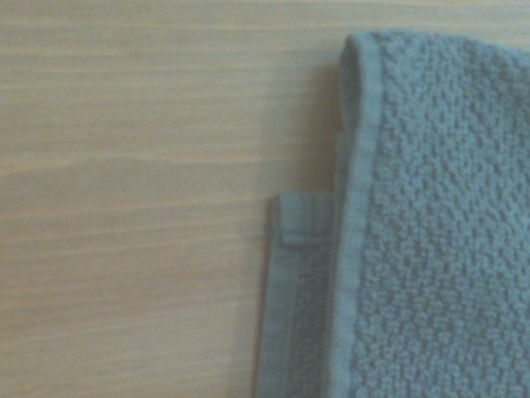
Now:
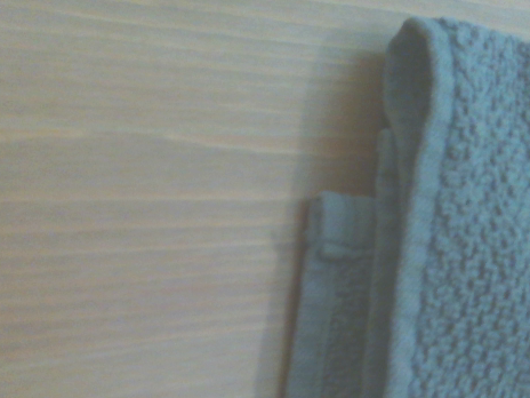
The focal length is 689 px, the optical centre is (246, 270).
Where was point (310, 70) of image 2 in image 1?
[267, 89]
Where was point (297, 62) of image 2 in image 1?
[255, 84]
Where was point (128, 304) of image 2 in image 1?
[121, 293]
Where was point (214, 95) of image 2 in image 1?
[183, 121]
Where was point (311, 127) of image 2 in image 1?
[271, 136]
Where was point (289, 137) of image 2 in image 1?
[252, 147]
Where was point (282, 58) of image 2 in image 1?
[242, 83]
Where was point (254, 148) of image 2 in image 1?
[220, 159]
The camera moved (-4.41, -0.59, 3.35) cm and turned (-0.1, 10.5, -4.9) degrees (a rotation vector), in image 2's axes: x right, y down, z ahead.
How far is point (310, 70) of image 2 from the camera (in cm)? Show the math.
In image 1: (267, 89)
Lens distortion: small
With the camera's turn undone = (267, 89) rotated by (0.1, -10.5, 4.9) degrees = (156, 83)
Parallax in x = 156 - 310 = -154 px
Pixels from centre = 156 - 246 = -90 px
Depth = (focal length · move right - pixels from centre · move ahead) / parallax = (689 · (-4.41) - (-90) · 3.35) / (-154) = (-3038.49 - (-301.5)) / (-154) = -2736.99 / (-154) = 17.8 cm
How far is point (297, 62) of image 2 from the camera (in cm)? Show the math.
In image 1: (255, 84)
Lens distortion: small
With the camera's turn undone = (255, 84) rotated by (0.1, -10.5, 4.9) degrees = (144, 76)
Parallax in x = 144 - 297 = -153 px
Pixels from centre = 144 - 246 = -102 px
Depth = (focal length · move right - pixels from centre · move ahead) / parallax = (689 · (-4.41) - (-102) · 3.35) / (-153) = (-3038.49 - (-341.7)) / (-153) = -2696.79 / (-153) = 17.6 cm
